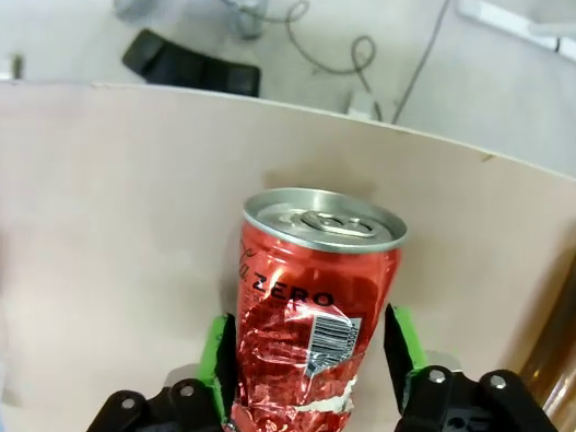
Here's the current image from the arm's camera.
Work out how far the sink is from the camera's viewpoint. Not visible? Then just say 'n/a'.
n/a
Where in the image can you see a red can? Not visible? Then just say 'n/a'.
x=314, y=319
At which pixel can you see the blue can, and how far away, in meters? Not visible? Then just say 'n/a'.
n/a
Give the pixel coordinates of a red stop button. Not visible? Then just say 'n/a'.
n/a
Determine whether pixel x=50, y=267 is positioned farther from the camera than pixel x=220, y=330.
yes
